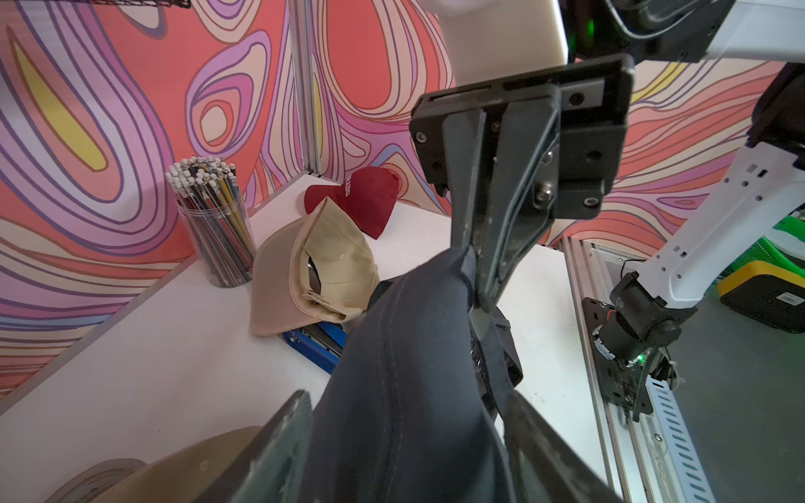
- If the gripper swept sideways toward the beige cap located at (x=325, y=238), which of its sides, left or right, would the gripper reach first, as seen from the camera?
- right
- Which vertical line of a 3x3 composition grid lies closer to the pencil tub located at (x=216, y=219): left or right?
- left
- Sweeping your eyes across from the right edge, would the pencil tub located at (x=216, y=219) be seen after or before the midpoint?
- after
